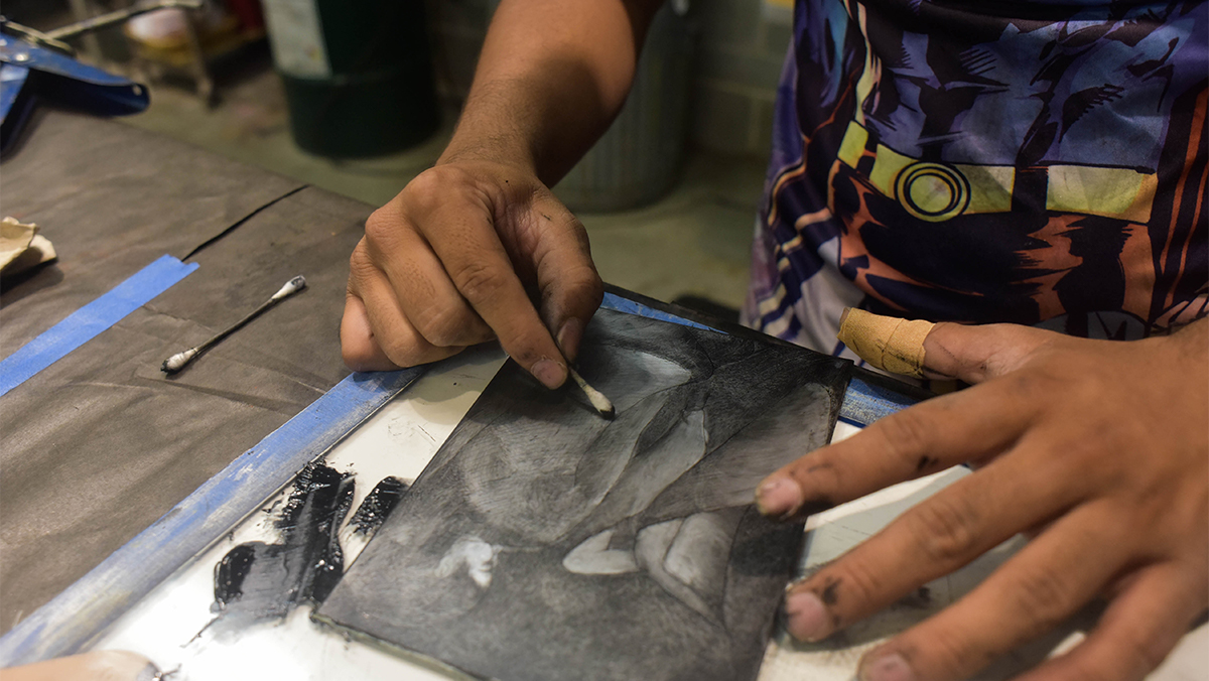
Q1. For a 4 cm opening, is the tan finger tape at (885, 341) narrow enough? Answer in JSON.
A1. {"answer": true}

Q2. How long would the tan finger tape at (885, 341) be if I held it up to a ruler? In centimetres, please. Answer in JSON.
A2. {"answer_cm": 3.2}

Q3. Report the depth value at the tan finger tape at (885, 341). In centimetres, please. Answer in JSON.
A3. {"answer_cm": 29.8}

